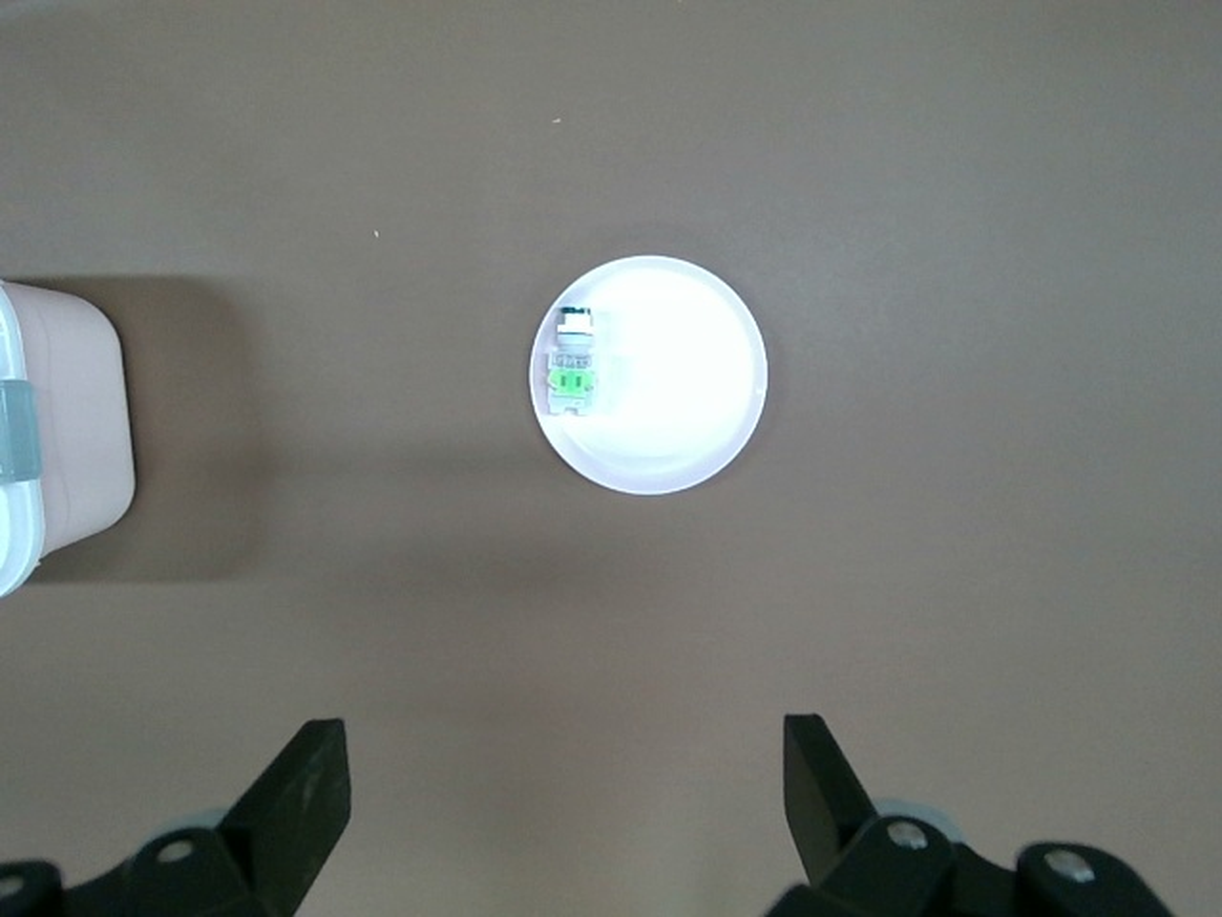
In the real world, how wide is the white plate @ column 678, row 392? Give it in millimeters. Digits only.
186
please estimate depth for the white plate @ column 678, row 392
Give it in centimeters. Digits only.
58.7
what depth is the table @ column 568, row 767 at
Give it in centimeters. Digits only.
64.0
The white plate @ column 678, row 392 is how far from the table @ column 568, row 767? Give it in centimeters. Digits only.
33.7
